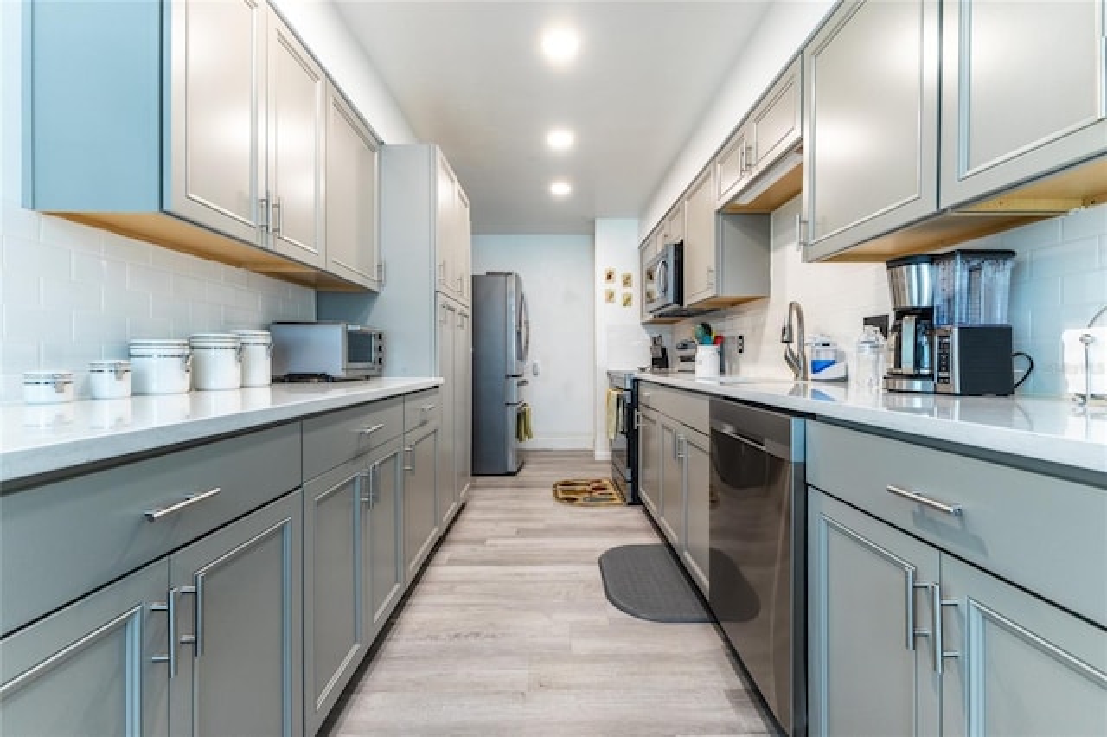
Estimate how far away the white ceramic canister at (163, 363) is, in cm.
139.2
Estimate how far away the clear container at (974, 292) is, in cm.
138.1
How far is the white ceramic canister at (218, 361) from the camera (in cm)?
161.8
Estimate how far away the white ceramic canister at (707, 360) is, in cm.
318.0
